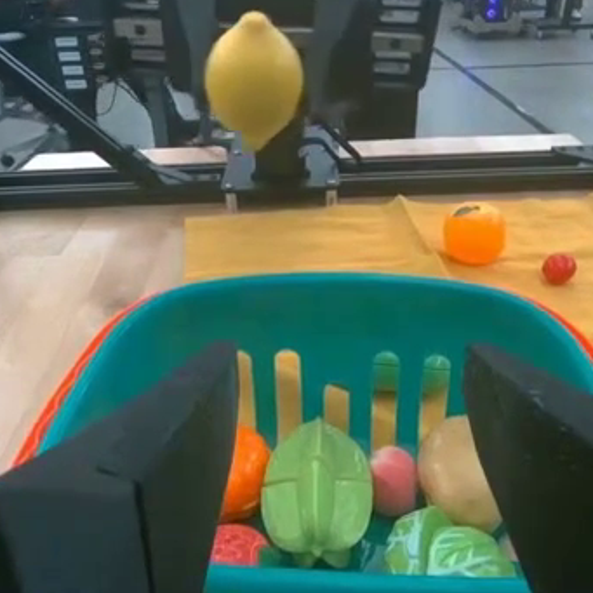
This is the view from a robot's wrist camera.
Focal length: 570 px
- If the yellow fruit @ 253,66 stays put, which way does the small red round fruit @ 559,270 go to reach it, right or left?
= left
- To reach the small red round fruit @ 559,270, which way would the basket @ 338,317 need to slide across the image, right or left?
= right
- Would a person carrying the pale green toy vegetable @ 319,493 over to the small red round fruit @ 559,270 have to move it toward the right or the left side of the photo?
= right
- Does the width of the pale green toy vegetable fall short of 9.9 cm? True or false?
= True.
- If the small red round fruit @ 559,270 is the reference, is the yellow fruit @ 253,66 closer to the camera or farther away?
= closer
- With respect to the image's vertical axis, is the small red round fruit @ 559,270 displaced down or up from the pale green toy vegetable?
= up
